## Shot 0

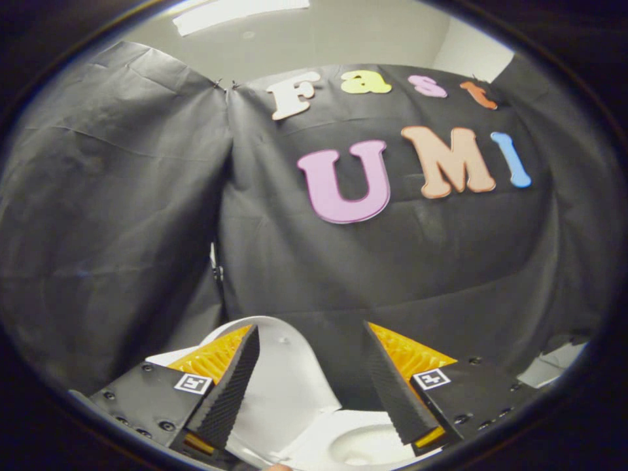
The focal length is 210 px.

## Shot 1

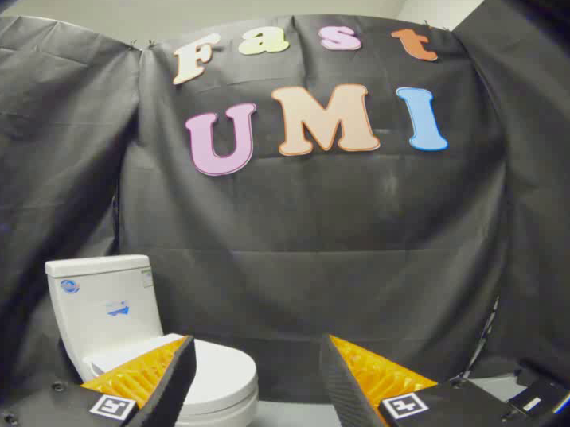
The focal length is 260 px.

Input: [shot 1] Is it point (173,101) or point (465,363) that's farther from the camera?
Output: Probably point (173,101).
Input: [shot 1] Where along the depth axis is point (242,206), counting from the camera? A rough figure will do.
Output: Somewhere near 0.89 m.
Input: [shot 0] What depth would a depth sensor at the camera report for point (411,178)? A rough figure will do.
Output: Approximately 0.61 m.
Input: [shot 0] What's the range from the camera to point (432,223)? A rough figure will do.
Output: Somewhere near 0.59 m.
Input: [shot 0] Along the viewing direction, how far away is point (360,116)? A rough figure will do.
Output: About 0.67 m from the camera.
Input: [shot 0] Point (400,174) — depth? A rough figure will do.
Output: Point (400,174) sits about 0.62 m away.
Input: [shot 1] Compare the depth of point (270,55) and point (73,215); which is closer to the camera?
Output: Going with point (73,215).
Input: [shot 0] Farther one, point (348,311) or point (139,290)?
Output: Farther: point (348,311)
